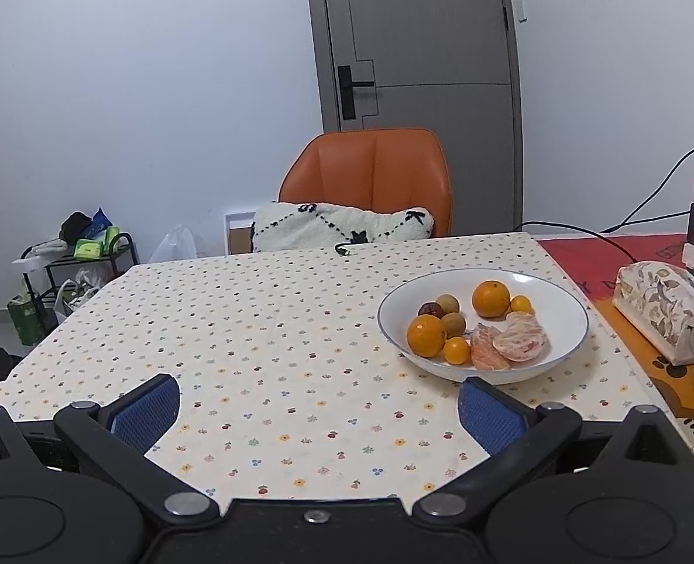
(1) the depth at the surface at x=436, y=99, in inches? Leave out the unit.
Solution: 70.0
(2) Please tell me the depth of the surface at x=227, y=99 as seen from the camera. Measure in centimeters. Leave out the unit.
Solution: 178.3
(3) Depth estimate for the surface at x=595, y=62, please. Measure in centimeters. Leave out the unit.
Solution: 107.8
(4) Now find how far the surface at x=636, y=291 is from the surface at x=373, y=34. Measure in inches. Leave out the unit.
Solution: 65.3
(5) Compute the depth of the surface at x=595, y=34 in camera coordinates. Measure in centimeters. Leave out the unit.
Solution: 102.7
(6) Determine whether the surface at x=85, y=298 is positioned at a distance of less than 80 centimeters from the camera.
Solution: no
